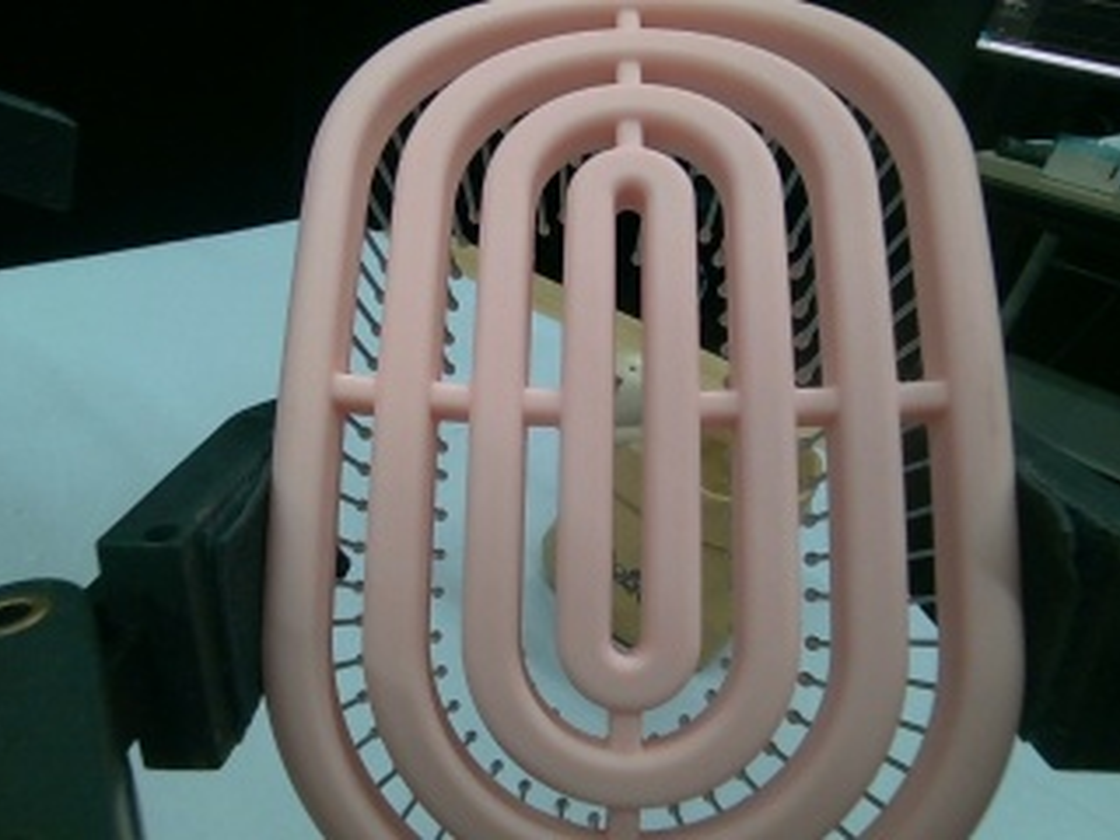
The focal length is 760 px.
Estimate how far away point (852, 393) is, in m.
0.069
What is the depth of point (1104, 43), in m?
1.256
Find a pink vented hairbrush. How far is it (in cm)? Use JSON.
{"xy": [733, 124], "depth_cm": 7.9}
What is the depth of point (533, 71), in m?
0.084
